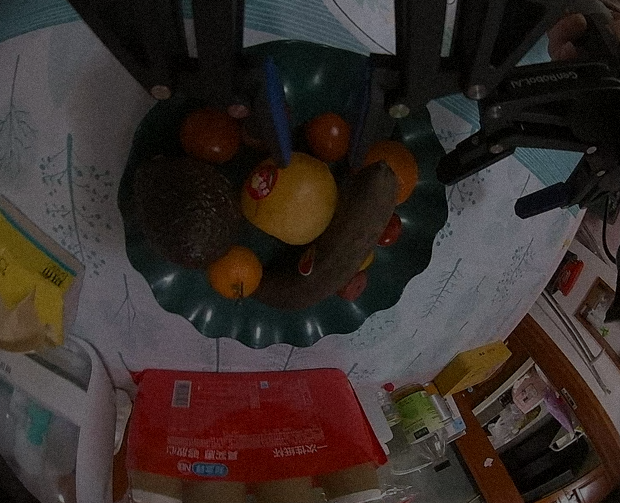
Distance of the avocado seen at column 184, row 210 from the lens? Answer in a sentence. The camera is 11.9 centimetres from the avocado seen at column 184, row 210.
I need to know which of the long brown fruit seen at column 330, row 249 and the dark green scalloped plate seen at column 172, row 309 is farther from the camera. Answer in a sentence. It would be the dark green scalloped plate.
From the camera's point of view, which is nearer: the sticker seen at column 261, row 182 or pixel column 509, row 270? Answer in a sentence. The closer one is the sticker seen at column 261, row 182.
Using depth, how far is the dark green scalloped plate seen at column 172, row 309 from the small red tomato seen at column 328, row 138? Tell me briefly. approx 17.2 centimetres
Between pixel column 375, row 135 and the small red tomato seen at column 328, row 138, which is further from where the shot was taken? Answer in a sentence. I think the small red tomato seen at column 328, row 138.
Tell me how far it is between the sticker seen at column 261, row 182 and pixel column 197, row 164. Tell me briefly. Roughly 3.7 centimetres.
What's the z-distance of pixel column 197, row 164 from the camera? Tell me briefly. Close to 12.3 centimetres.
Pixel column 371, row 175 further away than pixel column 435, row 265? No
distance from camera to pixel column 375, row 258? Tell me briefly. Around 22.1 centimetres.
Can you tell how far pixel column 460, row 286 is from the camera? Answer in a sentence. That's 29.4 centimetres.
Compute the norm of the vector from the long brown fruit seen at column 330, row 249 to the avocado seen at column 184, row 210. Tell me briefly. ~8.1 centimetres
